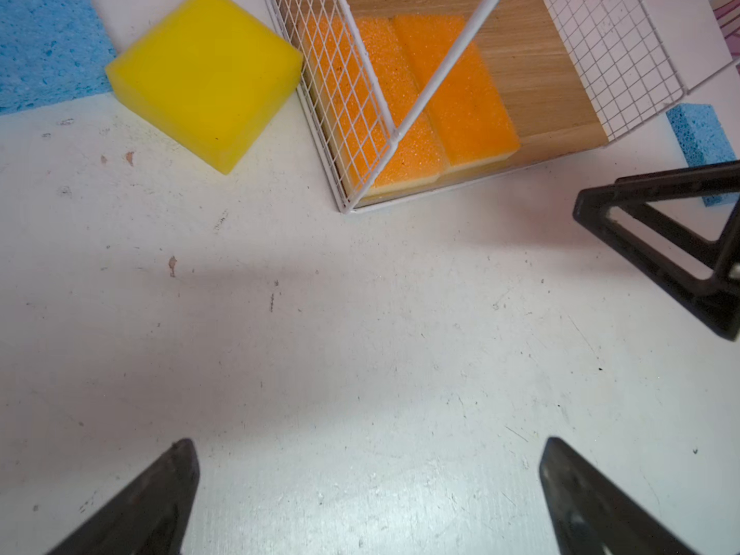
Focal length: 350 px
nearer the camera? point (559, 515) or point (3, 105)
Answer in JSON.

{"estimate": "point (559, 515)"}

How far does the camera sit from point (330, 101)? Answer in cm. Answer in JSON.

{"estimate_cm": 21.2}

Which object has the greater depth, point (700, 59) or point (509, 268)? Answer in JSON.

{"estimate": "point (700, 59)"}

